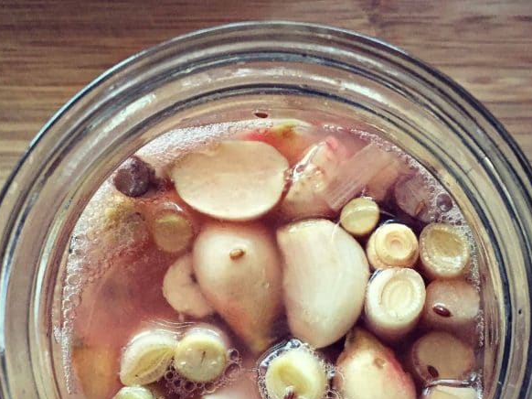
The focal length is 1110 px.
Operator: What length does the whole garlic clove at (322, 280) have?
Robot: Approx. 2.0 cm.
Operator: Looking at the picture, what's the actual width of the cattail stalk slice at (394, 302)?
Robot: Approx. 0.9 cm.
Operator: What width must the gripper clear to close on the whole garlic clove at (322, 280)?
Robot: Approx. 1.4 cm.
